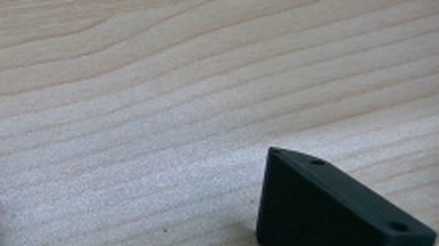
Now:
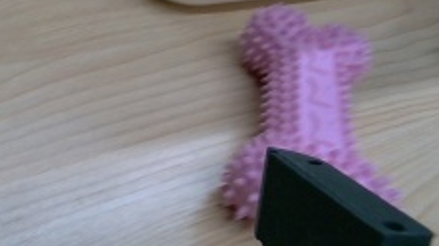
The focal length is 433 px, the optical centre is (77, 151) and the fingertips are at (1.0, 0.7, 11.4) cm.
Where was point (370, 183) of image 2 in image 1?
out of view
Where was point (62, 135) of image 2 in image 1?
[223, 108]
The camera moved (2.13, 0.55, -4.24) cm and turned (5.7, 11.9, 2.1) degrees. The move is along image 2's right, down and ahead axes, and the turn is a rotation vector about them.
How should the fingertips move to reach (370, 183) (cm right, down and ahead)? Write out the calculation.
Same point in image 1: out of view, so can't triangulate
Estimated depth ≈ 14.2 cm
Right of the camera = (x - centre x) * depth / focal length = (370 - 77) * 14.2 / 433 = 9.6 cm
Down from the camera = (y - centre y) * depth / focal length = (183 - 151) * 14.2 / 433 = 1.0 cm
From the fingertips = (right, down, depth) - fingertips = (9.6, 1.0, 14.2) - (1.0, 0.7, 11.4) = (8.6, 0.3, 2.8) cm
Would the fingertips close on that exact spot? no
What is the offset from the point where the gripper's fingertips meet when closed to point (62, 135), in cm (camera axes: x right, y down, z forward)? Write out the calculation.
Same point in image 1: (223, 108)
Lens distortion: small
Corrected for the turn = (223, 108) rotated by (-5.7, -11.9, -2.1) degrees = (127, 149)
Disparity in x = 127 - 62 = 65 px
Pixels from centre = 127 - 77 = 50 px
Depth = (focal length * move right - pixels from centre * move ahead) / disparity = (433 * 2.13 - 50 * (-4.24)) / 65 = (922.29 - (-212)) / 65 = 1134.29 / 65 = 17.5 cm
Right of the camera = (x - centre x) * depth / focal length = (62 - 77) * 17.5 / 433 = -0.6 cm
Down from the camera = (y - centre y) * depth / focal length = (135 - 151) * 17.5 / 433 = -0.6 cm
From the fingertips = (right, down, depth) - fingertips = (-0.6, -0.6, 17.5) - (1.0, 0.7, 11.4) = (-1.6, -1.3, 6.1) cm
Would the fingertips close on that exact spot? no
